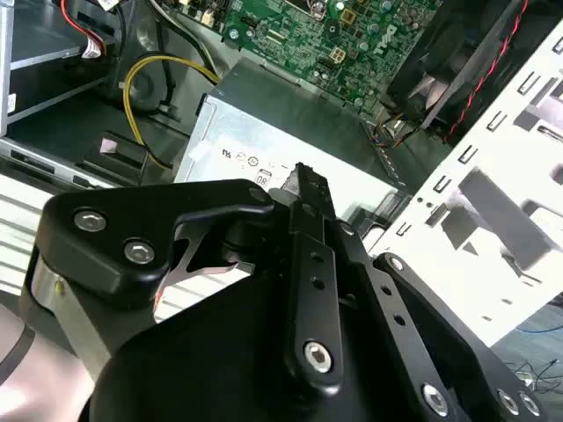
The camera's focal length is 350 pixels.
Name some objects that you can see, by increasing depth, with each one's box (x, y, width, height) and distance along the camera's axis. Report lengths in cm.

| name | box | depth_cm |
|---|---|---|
| thin black cable | [115, 4, 12, 57] | 27.4 |
| yellow cable | [123, 55, 97, 115] | 27.7 |
| green motherboard | [220, 0, 222, 113] | 30.9 |
| thin black cable | [156, 21, 20, 85] | 34.6 |

